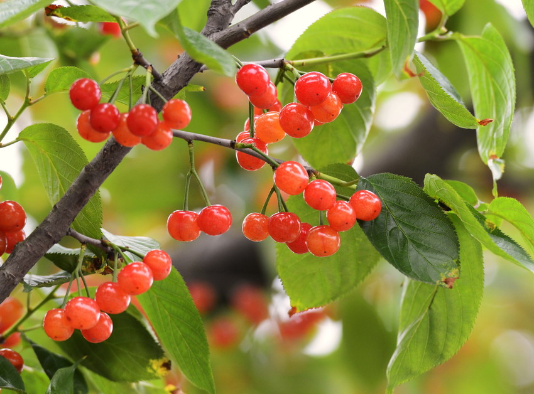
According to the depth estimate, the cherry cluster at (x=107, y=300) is 13.3 in from the camera.
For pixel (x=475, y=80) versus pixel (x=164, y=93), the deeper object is pixel (x=475, y=80).
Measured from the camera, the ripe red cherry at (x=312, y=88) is 13.1 in away.
